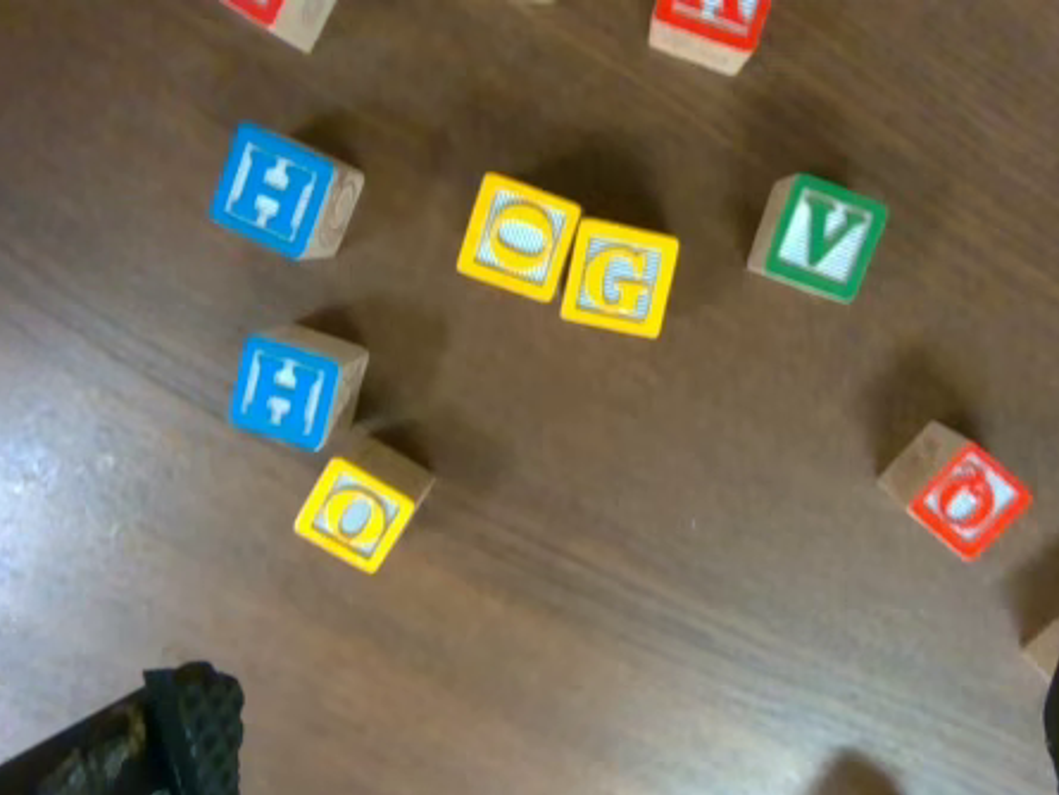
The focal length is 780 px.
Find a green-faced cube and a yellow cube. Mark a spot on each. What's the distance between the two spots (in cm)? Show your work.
Green-faced cube: pixel (822, 222), depth ≈ 23.3 cm
Yellow cube: pixel (519, 229), depth ≈ 23.1 cm
Difference in the image plane ≈ 9.1 cm
Depth difference = 23.3 − 23.1 = 0.2 cm
Total distance = √(difference in the image plane² + depth difference²) = √(9.1² + 0.2²) = 9.1 cm
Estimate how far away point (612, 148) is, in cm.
25.5
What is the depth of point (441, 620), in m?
0.293
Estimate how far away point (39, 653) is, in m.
0.298
